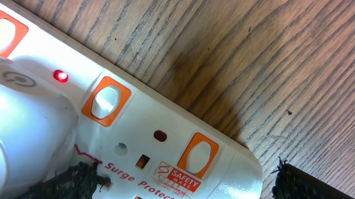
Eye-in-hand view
### Along the direction of approach, how far does the orange-framed switch @ column 106, row 101 lie ahead of the tips (cm)?
1.5 centimeters

### In the wrist image, what vertical offset does the small red light @ column 59, row 75 have from the end effector's pointing axis?
(1) down: 4.6 centimeters
(2) up: 4.6 centimeters
(2)

### Tell me the sideways offset of the small red light @ column 59, row 75 relative to the end effector.
(1) left: 6.0 centimeters
(2) right: 6.0 centimeters
(1)

### Distance from the end of the fingers to the socket @ column 177, row 146, please. (in cm)
1.4 centimeters

### In the approach direction, what's the distance between the fingertips and the small red light @ column 59, row 75 (cm)?
1.5 centimeters

### can u tell if the orange-framed switch @ column 106, row 101 is left or right of gripper
(1) left
(2) right
(1)

